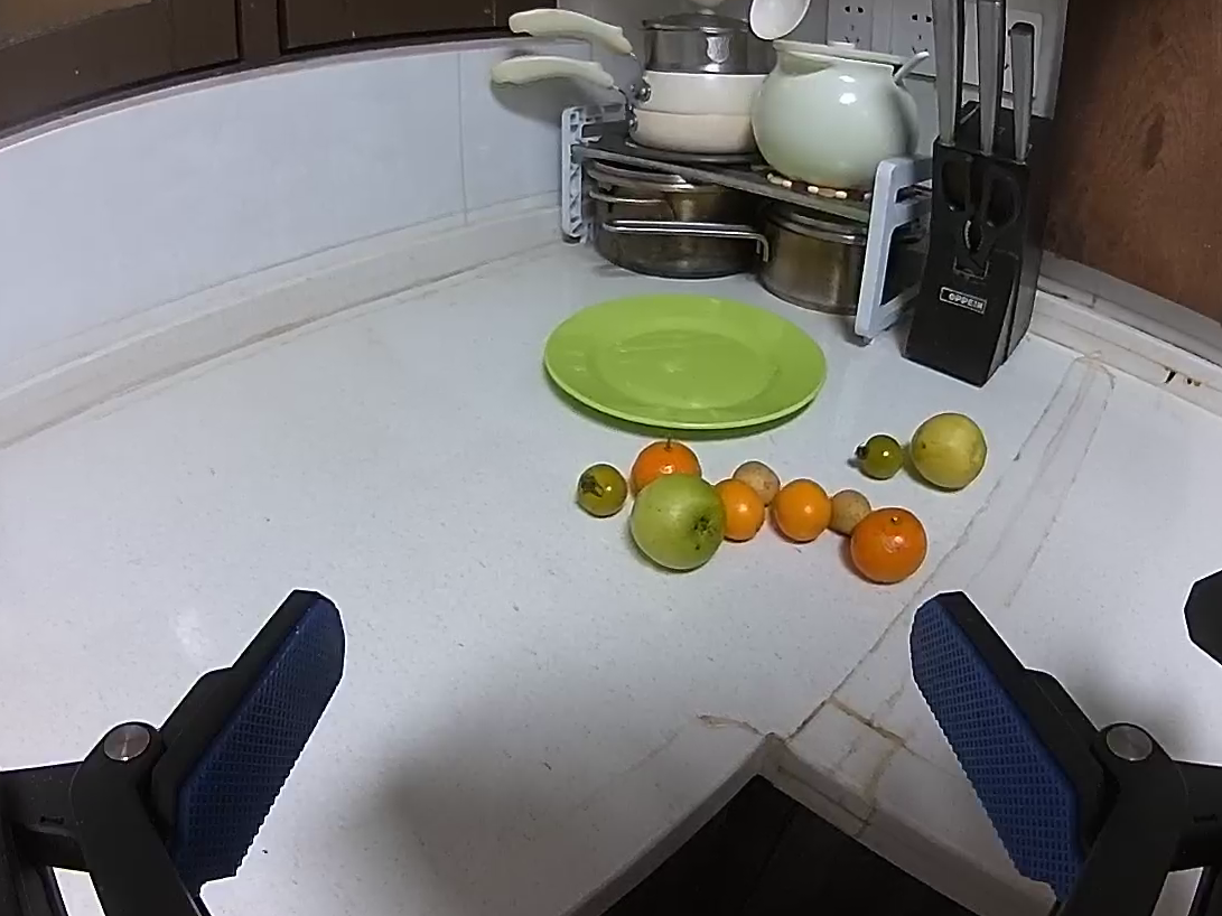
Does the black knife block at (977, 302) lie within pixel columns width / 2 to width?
Yes.
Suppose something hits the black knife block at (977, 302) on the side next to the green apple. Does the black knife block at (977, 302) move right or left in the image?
Right.
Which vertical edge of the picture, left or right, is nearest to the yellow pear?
Right.
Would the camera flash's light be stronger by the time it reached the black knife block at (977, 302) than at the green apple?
No.
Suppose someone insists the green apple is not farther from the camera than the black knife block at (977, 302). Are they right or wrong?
Right.
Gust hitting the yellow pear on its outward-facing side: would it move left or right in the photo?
Left.
